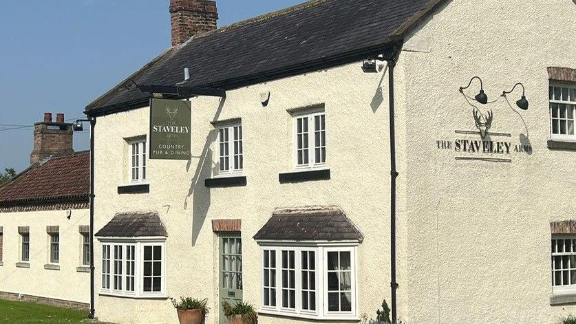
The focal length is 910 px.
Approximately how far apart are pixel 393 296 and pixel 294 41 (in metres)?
6.84

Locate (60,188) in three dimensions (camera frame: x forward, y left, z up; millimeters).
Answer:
(30829, 7640, -878)

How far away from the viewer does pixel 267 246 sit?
18.3m

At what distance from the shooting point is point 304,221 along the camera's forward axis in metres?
17.6

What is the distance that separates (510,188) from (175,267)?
8.74m

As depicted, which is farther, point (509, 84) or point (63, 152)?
point (63, 152)

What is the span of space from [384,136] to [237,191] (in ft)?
15.9

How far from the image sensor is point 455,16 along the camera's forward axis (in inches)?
653

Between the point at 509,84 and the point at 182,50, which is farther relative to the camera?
the point at 182,50

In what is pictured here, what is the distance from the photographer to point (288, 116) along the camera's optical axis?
18503 mm

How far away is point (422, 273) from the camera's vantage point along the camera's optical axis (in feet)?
51.5

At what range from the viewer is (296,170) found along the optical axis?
720 inches

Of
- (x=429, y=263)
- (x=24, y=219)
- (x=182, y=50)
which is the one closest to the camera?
(x=429, y=263)

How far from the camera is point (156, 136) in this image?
20220 millimetres

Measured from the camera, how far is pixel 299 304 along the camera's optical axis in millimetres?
17293

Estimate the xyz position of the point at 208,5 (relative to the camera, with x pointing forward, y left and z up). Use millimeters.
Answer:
(27762, 2408, 4762)

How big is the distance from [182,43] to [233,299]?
9848 millimetres

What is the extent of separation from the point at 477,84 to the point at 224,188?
6.48 meters

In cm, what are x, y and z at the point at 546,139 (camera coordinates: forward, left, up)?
(1739, -502, 44)

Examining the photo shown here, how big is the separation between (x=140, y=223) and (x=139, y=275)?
4.16 ft

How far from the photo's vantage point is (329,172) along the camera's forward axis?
1742 centimetres

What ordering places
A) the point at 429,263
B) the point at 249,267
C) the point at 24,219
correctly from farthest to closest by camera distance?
the point at 24,219, the point at 249,267, the point at 429,263
